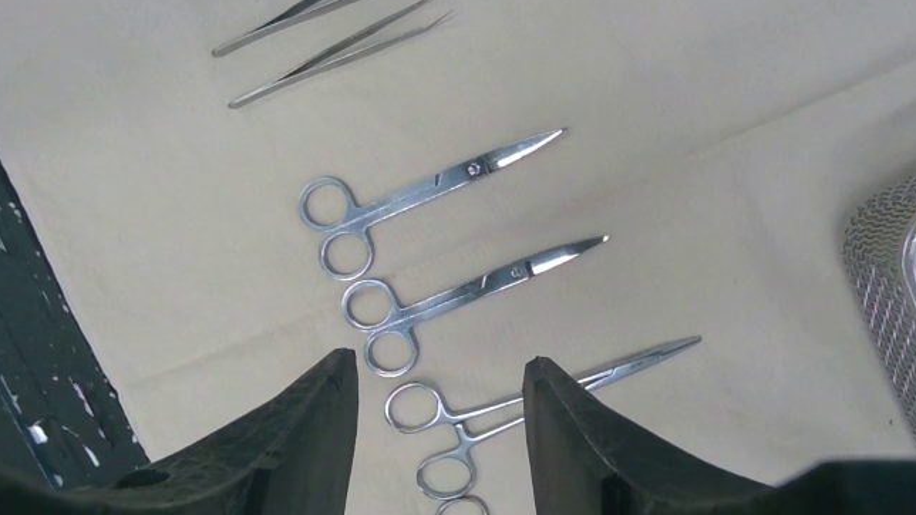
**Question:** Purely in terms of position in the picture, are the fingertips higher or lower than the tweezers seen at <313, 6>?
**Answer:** In the picture, the fingertips appear lower than the tweezers seen at <313, 6>.

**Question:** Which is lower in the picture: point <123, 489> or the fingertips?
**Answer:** In the picture, point <123, 489> appears lower than the fingertips.

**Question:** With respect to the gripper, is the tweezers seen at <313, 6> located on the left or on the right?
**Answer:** Going by the photo, left.

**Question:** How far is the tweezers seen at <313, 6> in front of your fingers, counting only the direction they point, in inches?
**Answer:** 8.4 inches along the approach axis.

